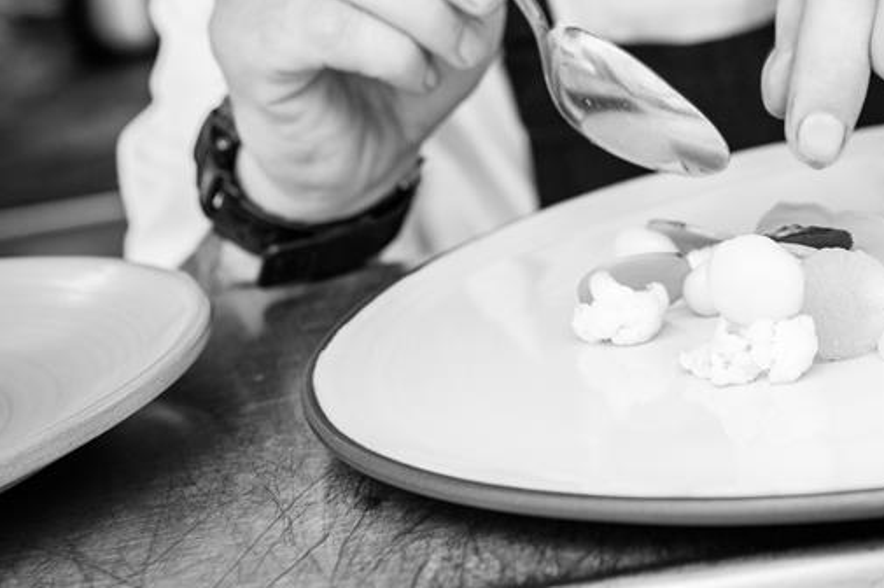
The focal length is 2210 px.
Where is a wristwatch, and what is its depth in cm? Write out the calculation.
Pixel: (280, 233)
Endpoints: (198, 174), (375, 254)
Size in the image = √((375 - 198)² + (254 - 174)²) = 194 px
Physical size ≈ 5.7 cm
Distance = focal length × physical size / size in the image = 2210 × 5.7 / 194 = 64.9 cm
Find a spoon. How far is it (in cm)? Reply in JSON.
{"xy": [608, 83], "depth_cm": 56.6}
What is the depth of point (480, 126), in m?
0.86
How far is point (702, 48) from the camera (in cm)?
80.5
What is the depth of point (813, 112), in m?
0.51
